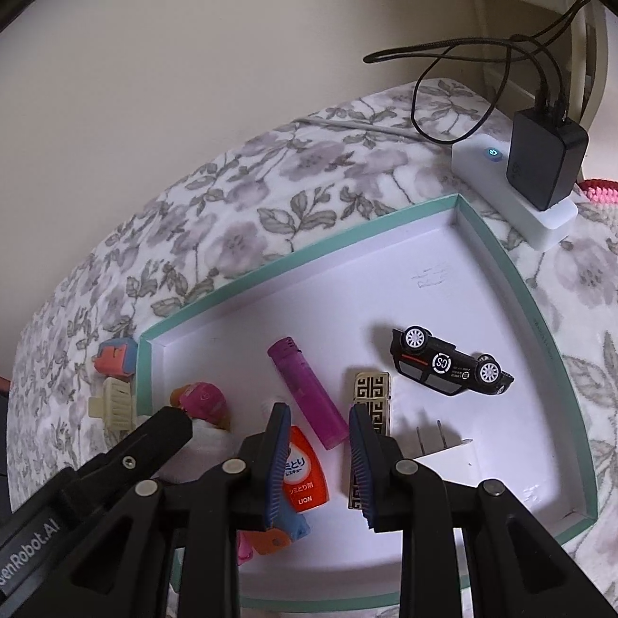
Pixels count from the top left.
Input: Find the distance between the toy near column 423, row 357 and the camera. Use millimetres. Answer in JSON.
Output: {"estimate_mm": 145}
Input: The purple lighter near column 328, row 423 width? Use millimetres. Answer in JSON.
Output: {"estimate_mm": 20}
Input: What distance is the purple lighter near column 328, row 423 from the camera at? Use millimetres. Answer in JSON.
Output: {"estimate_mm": 169}
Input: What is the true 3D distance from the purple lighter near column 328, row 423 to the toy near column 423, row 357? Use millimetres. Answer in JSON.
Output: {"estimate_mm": 68}
